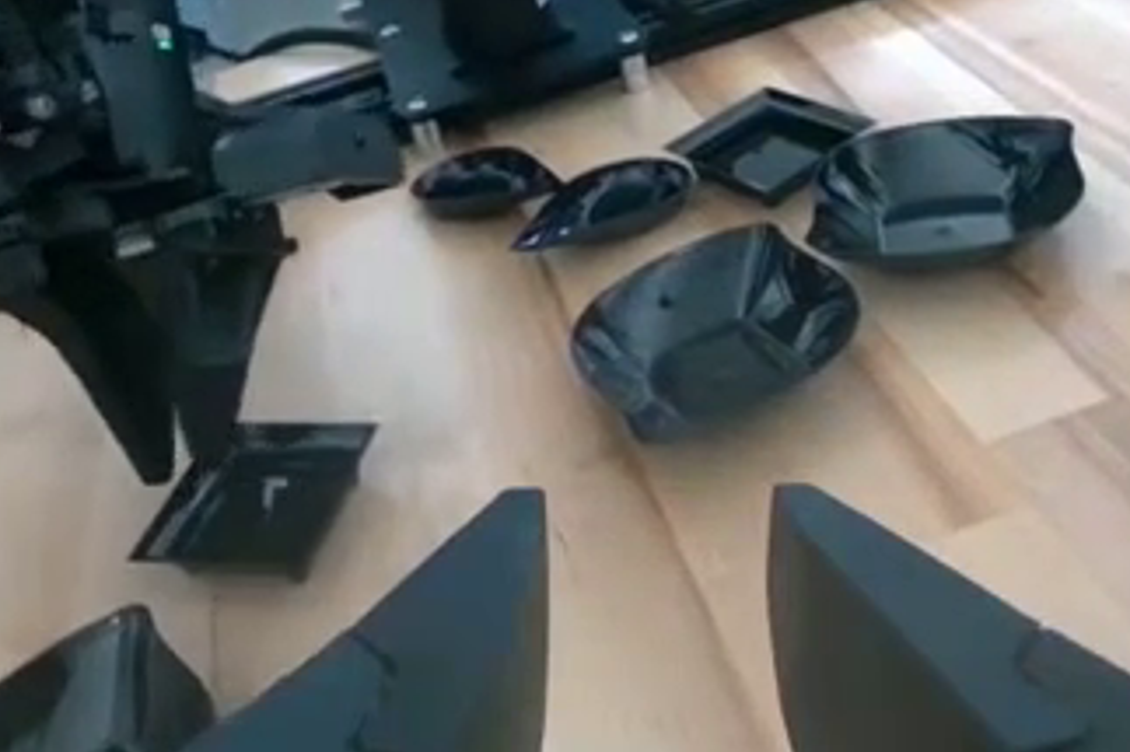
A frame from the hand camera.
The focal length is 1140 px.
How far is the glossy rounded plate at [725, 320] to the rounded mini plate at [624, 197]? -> Roughly 114 mm.
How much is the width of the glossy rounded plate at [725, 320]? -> About 88 mm.
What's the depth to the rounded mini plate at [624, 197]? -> Maybe 461 mm.
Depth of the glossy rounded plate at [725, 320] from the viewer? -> About 363 mm from the camera.
